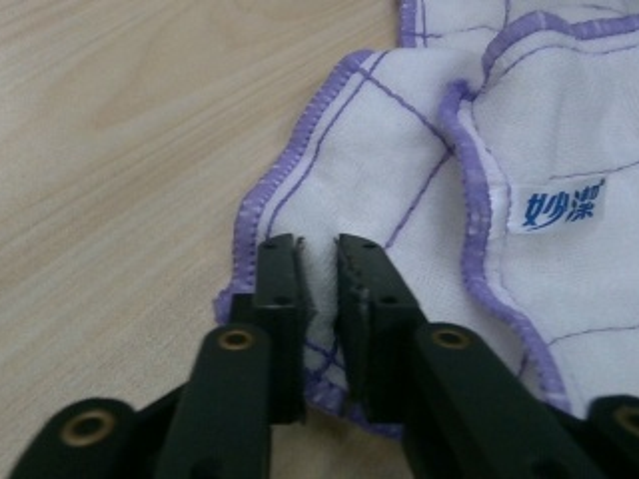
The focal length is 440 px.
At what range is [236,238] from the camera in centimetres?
11.7

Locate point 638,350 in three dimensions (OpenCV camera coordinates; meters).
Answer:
(0.074, 0.026, 0.108)

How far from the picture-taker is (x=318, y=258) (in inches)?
4.03

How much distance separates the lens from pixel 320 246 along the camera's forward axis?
4.12 inches

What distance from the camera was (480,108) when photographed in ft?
0.439

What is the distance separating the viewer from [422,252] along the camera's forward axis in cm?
11.2

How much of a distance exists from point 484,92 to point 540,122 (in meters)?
0.019

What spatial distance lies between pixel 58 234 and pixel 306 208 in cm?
6.8

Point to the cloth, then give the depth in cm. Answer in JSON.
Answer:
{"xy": [578, 120], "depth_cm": 14.9}

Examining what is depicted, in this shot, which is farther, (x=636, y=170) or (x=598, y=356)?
(x=636, y=170)

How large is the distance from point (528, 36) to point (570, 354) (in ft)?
0.310

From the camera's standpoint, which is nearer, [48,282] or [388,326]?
[388,326]

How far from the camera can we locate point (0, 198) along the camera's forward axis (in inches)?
4.46

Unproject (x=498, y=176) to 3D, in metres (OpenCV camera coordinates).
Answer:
(0.045, -0.016, 0.114)

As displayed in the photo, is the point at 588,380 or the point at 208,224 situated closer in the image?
the point at 588,380

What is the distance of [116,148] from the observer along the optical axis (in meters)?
0.127

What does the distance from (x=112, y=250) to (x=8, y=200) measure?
0.034m

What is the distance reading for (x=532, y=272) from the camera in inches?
4.62
